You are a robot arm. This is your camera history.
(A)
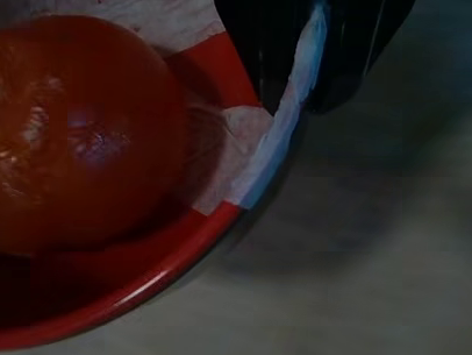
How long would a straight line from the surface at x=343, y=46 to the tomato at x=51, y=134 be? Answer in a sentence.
The Euclidean distance from the surface at x=343, y=46 to the tomato at x=51, y=134 measures 2.5 inches.

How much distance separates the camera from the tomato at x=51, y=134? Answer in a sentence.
Measured from the camera, the tomato at x=51, y=134 is 3.9 inches away.

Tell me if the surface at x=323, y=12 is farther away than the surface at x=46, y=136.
no

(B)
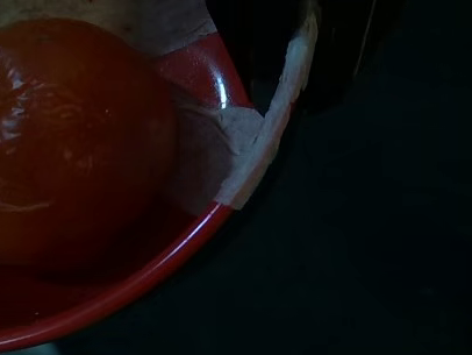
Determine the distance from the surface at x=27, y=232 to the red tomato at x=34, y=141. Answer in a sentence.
The surface at x=27, y=232 and the red tomato at x=34, y=141 sit about 0.9 inches from each other.

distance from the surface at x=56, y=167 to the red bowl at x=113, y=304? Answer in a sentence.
The direct distance between the surface at x=56, y=167 and the red bowl at x=113, y=304 works out to 1.4 inches.

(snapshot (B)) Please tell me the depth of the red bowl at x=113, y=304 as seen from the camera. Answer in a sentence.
The red bowl at x=113, y=304 appears at a camera distance of 3.4 inches.

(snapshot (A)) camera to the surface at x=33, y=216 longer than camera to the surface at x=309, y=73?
yes

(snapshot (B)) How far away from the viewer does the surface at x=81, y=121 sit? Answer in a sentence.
The surface at x=81, y=121 sits 4.2 inches from the camera.

